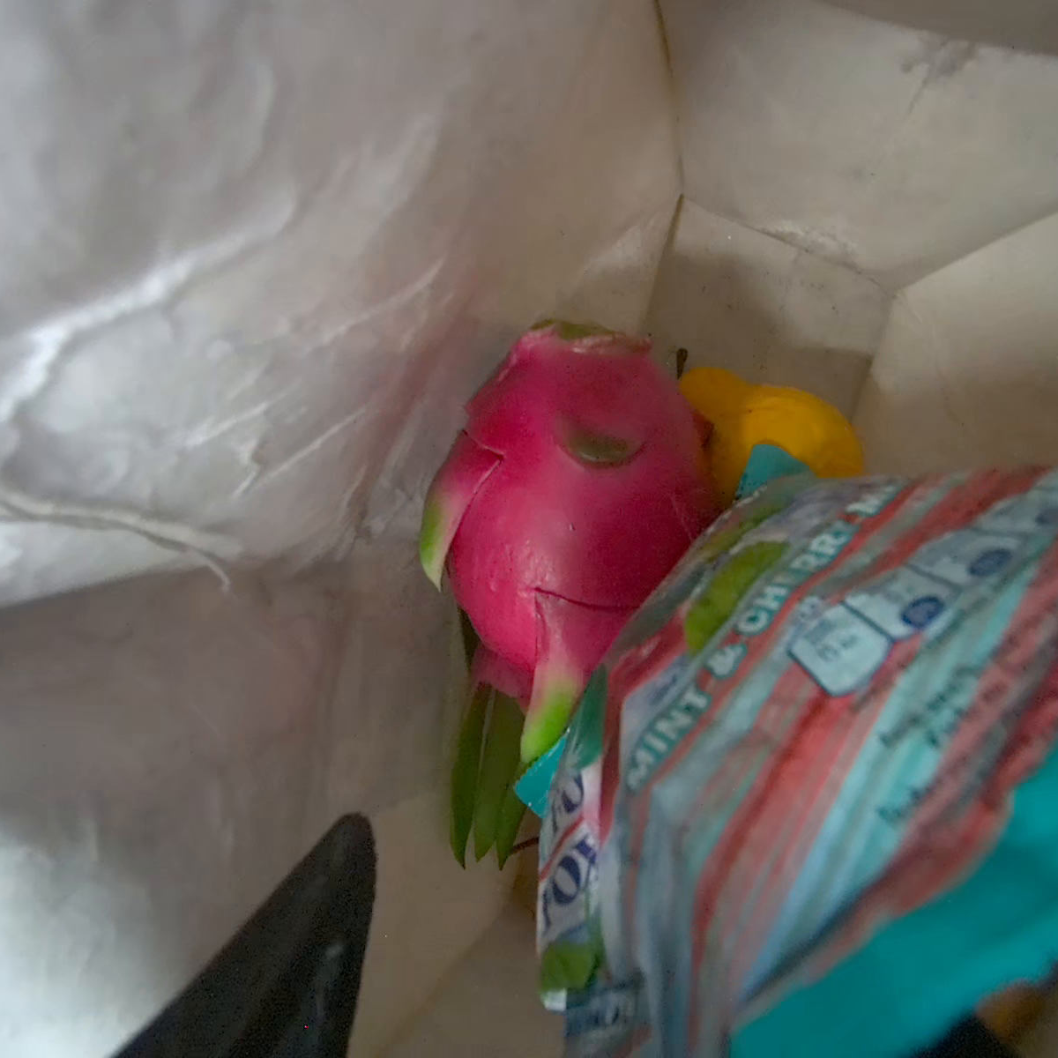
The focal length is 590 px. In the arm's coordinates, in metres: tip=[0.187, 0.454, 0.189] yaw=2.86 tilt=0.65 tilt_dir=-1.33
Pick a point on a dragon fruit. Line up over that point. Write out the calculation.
Dragon fruit: at (569, 501)
Where the gripper would land: (558, 848)
Offset right in the image ~ -0.018 m
Offset up in the image ~ 0.057 m
Image right, in the arm's axes = (cos(yaw), sin(yaw)) = (cos(2.86), sin(2.86)) = (-0.961, 0.278)
Image up, in the arm's axes = (-sin(yaw), cos(yaw)) = (-0.278, -0.961)
Move = offset right * image right + offset up * image up = -0.018 * (-0.961, 0.278) + 0.057 * (-0.278, -0.961) = (0.001, -0.060) m
Goal = tip + move = (0.187, 0.454) + (0.001, -0.060) = (0.188, 0.394) m
Distance to move = sqrt(0.001**2 + (-0.060)**2) = 0.060 m
Lined up already (within 0.02 m)? 0.060 >= 0.02, so no
